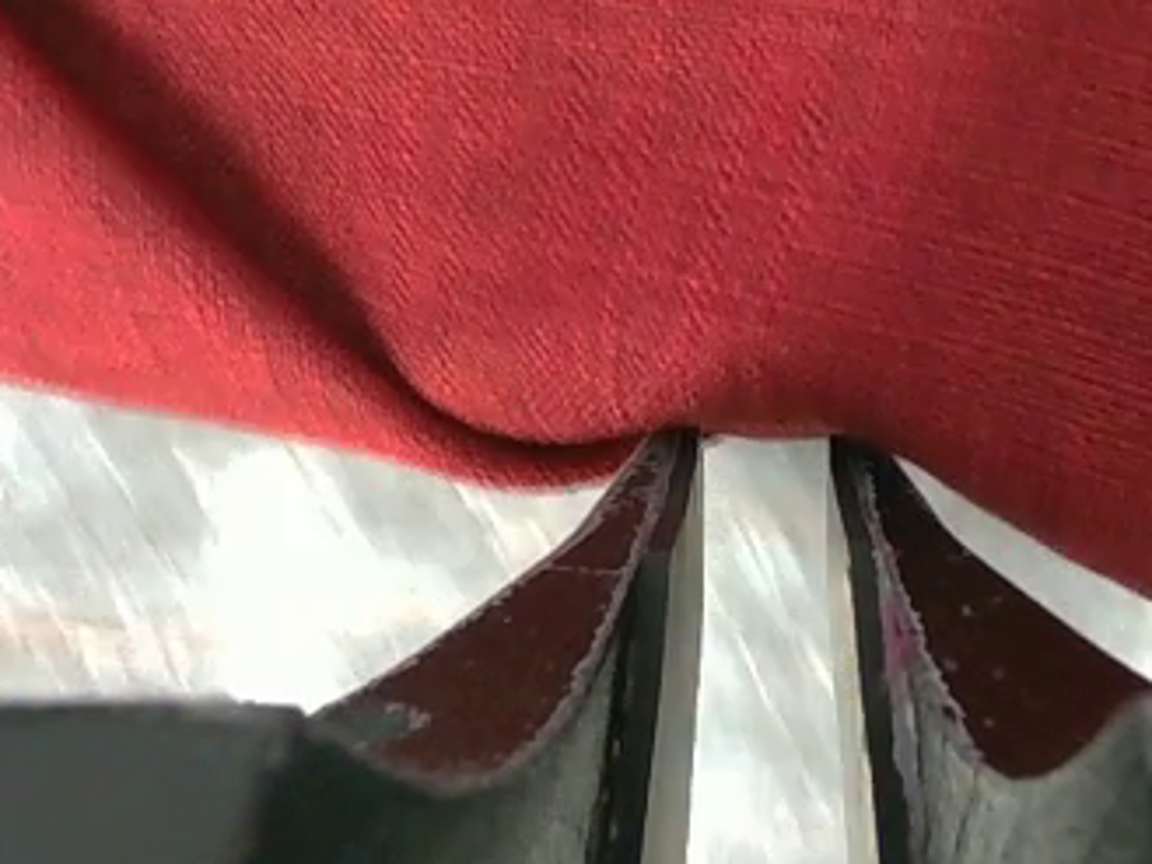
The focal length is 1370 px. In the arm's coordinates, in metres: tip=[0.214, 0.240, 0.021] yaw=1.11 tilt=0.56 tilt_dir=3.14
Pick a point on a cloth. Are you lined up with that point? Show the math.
Cloth: pixel (488, 22)
Spot straight below the gripper: (787, 419)
Gap right in the image ≈ -0.027 m
Gap up in the image ≈ 0.047 m
Image right, in the arm's axes = (cos(yaw), sin(yaw)) = (cos(1.11), sin(1.11)) = (0.445, 0.896)
Image up, in the arm's axes = (-sin(yaw), cos(yaw)) = (-0.896, 0.445)
Move = gap right × image right + gap up × image up = -0.027 × (0.445, 0.896) + 0.047 × (-0.896, 0.445) = (-0.054, -0.003) m
Goal = tip + move = (0.214, 0.240) + (-0.054, -0.003) = (0.160, 0.237) m
Length of the move = √((-0.054)² + (-0.003)²) = 0.054 m
Lined up (within 0.02 m)? 0.054 ≥ 0.02, so no
